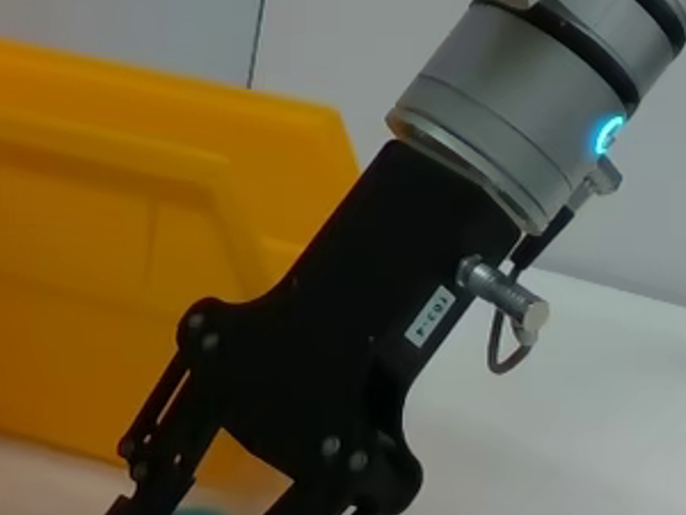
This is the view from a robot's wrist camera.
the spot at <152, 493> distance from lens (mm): 403
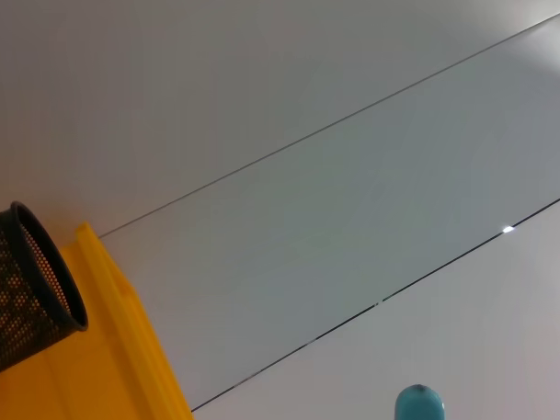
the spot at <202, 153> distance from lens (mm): 489
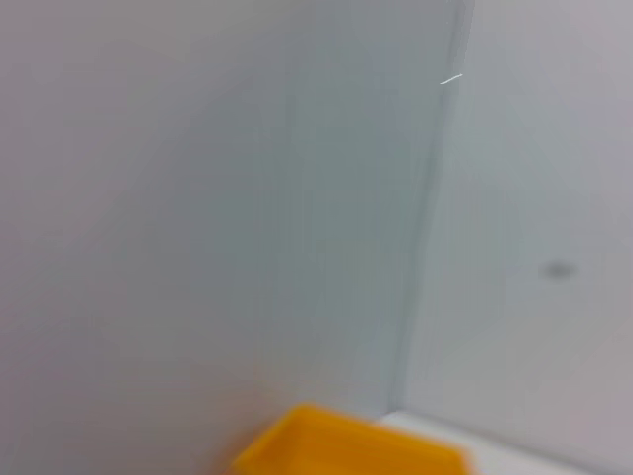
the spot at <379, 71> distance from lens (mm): 645
